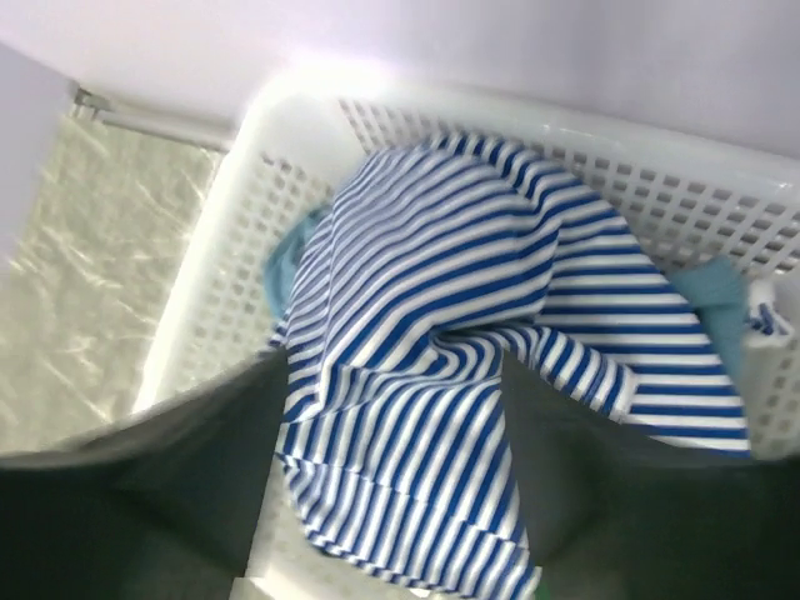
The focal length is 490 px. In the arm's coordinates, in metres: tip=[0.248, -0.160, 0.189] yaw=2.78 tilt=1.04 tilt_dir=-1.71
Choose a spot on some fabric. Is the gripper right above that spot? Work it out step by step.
Fabric: pixel (463, 250)
Where the gripper would land: (444, 359)
Offset right in the picture ~ 0.007 m
Offset up in the picture ~ 0.046 m
Picture right, in the arm's axes = (cos(yaw), sin(yaw)) = (cos(2.78), sin(2.78)) = (-0.935, 0.354)
Picture up, in the arm's axes = (-sin(yaw), cos(yaw)) = (-0.354, -0.935)
Move = offset right * picture right + offset up * picture up = 0.007 * (-0.935, 0.354) + 0.046 * (-0.354, -0.935) = (-0.023, -0.041) m
Goal = tip + move = (0.248, -0.160) + (-0.023, -0.041) = (0.225, -0.201) m
Distance to move = sqrt((-0.023)**2 + (-0.041)**2) = 0.047 m
Lined up (within 0.02 m)? 0.047 >= 0.02, so no
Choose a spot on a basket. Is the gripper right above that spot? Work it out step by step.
Basket: pixel (698, 199)
Where the gripper would land: (444, 359)
Offset right in the picture ~ 0.104 m
Offset up in the picture ~ 0.072 m
Picture right, in the arm's axes = (cos(yaw), sin(yaw)) = (cos(2.78), sin(2.78)) = (-0.935, 0.354)
Picture up, in the arm's axes = (-sin(yaw), cos(yaw)) = (-0.354, -0.935)
Move = offset right * picture right + offset up * picture up = 0.104 * (-0.935, 0.354) + 0.072 * (-0.354, -0.935) = (-0.123, -0.031) m
Goal = tip + move = (0.248, -0.160) + (-0.123, -0.031) = (0.125, -0.191) m
Distance to move = sqrt((-0.123)**2 + (-0.031)**2) = 0.127 m
Lined up (within 0.02 m)? 0.127 >= 0.02, so no
